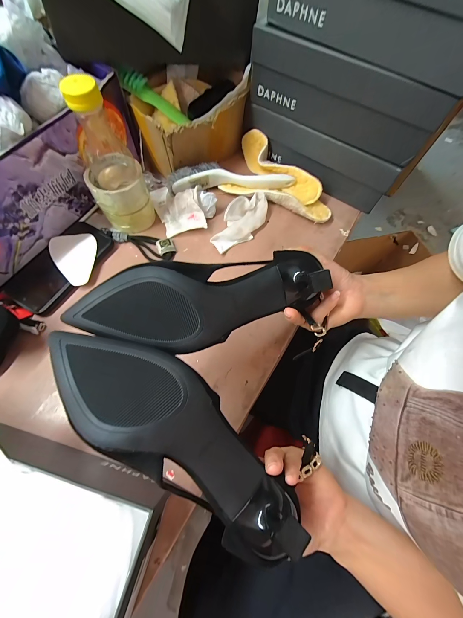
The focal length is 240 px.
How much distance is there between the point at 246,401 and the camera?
329 millimetres

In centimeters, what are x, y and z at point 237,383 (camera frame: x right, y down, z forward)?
(0.8, 10.7, 33.9)

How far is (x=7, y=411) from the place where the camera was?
12.47 inches

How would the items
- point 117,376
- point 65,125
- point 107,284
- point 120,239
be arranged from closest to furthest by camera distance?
point 117,376
point 107,284
point 65,125
point 120,239

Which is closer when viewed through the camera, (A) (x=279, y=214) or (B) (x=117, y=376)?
(B) (x=117, y=376)

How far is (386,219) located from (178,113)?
1449 mm

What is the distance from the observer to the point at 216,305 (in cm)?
20.0

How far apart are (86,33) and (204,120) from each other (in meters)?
0.185

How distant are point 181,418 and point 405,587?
0.256 meters

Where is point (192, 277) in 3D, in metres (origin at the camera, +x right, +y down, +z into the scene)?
(-0.031, -0.025, 0.196)

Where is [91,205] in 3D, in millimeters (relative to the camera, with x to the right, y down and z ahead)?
(-254, -185, 440)

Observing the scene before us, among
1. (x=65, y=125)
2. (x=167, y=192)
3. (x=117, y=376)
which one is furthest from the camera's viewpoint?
(x=167, y=192)

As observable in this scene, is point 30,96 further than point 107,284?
Yes

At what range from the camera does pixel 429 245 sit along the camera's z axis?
133.5cm

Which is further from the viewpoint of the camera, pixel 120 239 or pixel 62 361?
pixel 120 239

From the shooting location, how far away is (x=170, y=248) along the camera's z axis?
0.417 meters

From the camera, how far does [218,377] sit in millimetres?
339

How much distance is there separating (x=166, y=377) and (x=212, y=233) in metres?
0.323

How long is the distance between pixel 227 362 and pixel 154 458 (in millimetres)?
198

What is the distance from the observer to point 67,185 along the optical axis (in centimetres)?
38.4

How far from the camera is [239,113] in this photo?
17.53 inches

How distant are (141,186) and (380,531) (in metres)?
0.516

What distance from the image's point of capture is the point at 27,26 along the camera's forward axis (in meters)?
0.307
